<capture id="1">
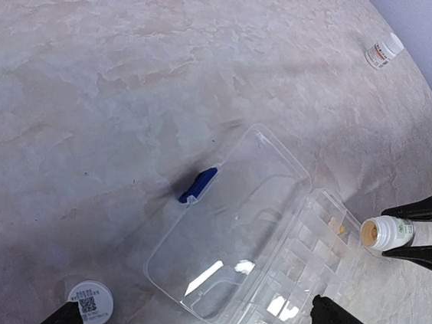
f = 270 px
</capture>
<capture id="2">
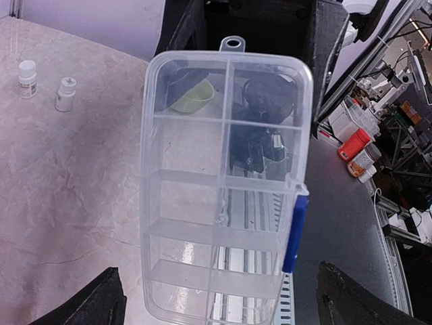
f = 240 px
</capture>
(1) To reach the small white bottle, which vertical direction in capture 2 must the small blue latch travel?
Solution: up
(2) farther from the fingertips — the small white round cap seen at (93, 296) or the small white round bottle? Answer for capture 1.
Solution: the small white round bottle
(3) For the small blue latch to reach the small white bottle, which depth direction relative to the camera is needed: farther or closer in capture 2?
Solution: farther
